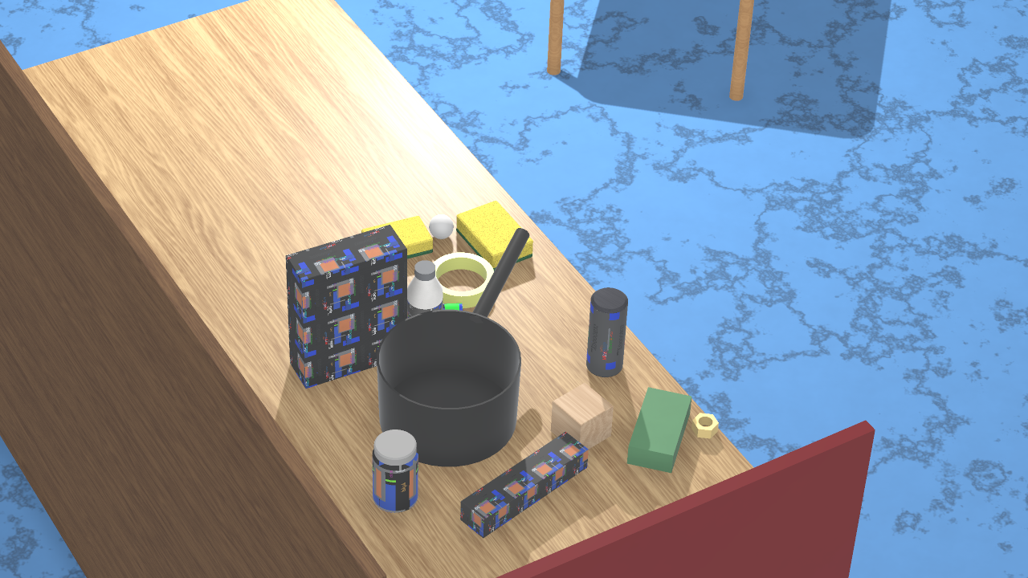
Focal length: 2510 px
The jar at (395, 471) is how far from the camera in m? Digits only. 3.34
What's the straight distance from the block at (659, 429) over to the nut at (706, 421) in m? Digits only. 0.09
Which of these two is further from the camera: the ball at (441, 226), the spot at pixel (1024, 84)? spot at pixel (1024, 84)
Which one is more distant from the lens: the block at (659, 429) or the spot at pixel (666, 360)? spot at pixel (666, 360)
Depth to the nut at (706, 421), please. I need it in m. Digits only. 3.54
Tell me how far into the scene the spot at pixel (273, 355) sits, measured from the camera. I need it in m. Digits only. 3.62
Tell me the distance from the viewpoint to the spot at pixel (5, 540). I need it in m. Digits only. 4.18
Tell me the distance between the camera and the spot at pixel (447, 454). I need it in m. Digits only. 3.45
